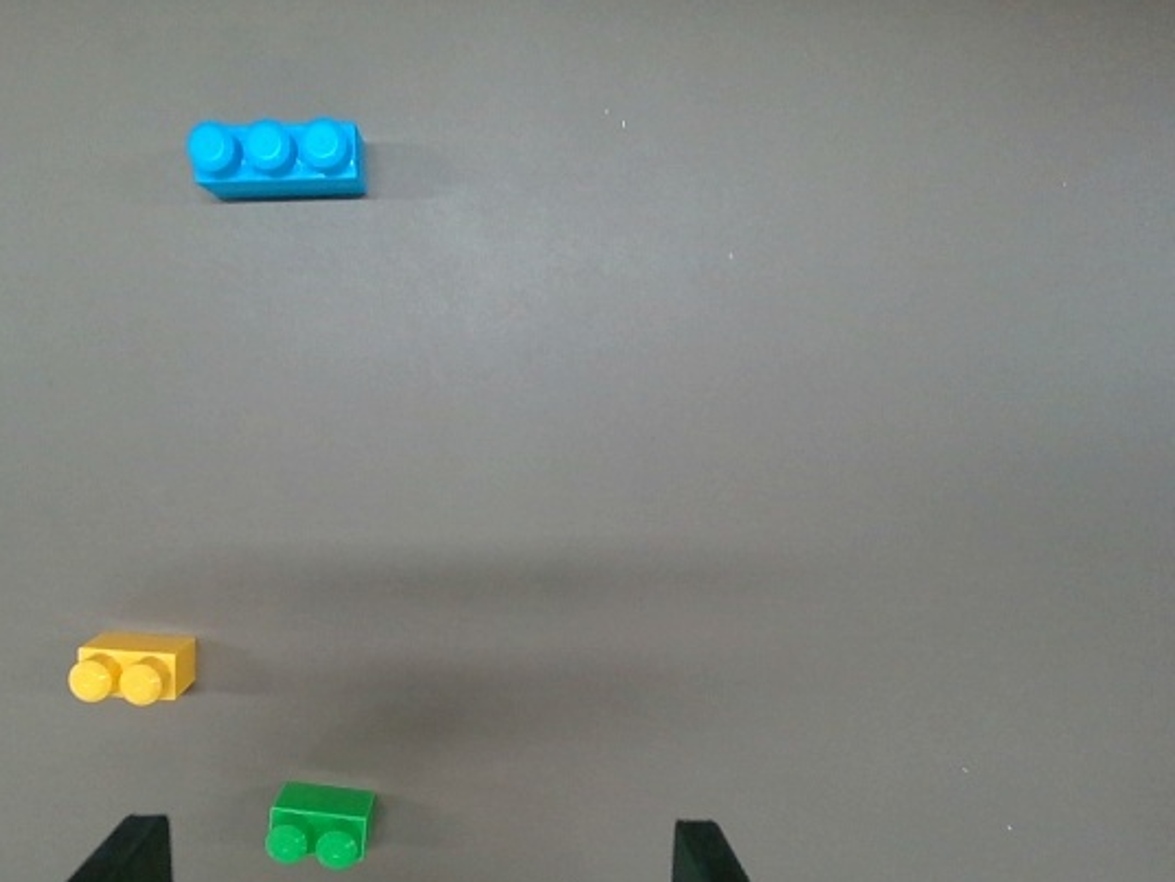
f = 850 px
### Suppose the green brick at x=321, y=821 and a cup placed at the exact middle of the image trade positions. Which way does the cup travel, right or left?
left

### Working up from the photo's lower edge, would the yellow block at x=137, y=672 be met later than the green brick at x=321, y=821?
yes

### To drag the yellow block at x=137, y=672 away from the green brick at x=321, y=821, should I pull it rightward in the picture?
no

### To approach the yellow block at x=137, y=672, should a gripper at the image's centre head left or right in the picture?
left

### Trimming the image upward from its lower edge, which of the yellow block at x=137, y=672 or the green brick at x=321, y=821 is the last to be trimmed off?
the yellow block

